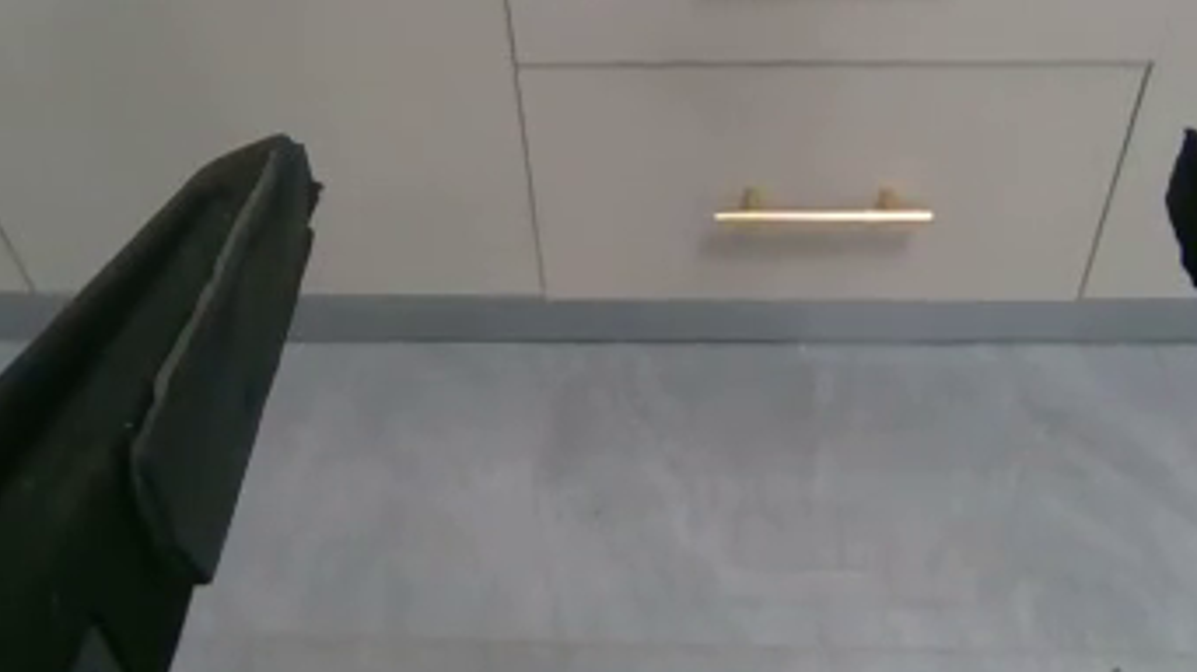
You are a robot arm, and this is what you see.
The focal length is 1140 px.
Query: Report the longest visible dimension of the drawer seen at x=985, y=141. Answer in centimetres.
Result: 38.0
